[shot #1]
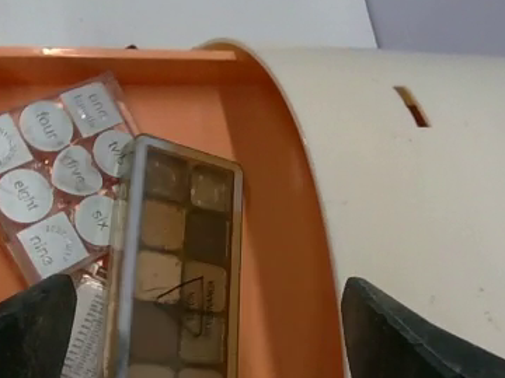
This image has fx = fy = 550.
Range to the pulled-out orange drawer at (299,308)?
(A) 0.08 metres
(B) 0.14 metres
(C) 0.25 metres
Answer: (C) 0.25 metres
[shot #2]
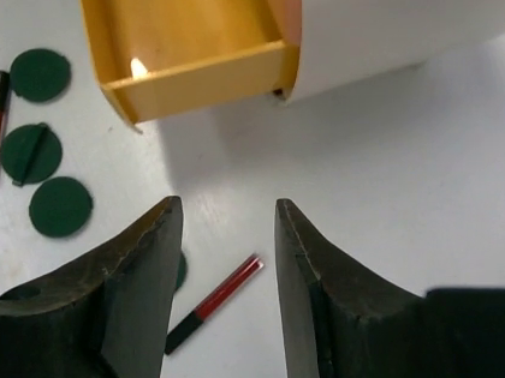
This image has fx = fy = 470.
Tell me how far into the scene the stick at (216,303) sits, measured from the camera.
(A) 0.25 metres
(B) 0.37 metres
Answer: (B) 0.37 metres
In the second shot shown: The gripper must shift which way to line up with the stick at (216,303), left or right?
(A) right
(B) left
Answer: (B) left
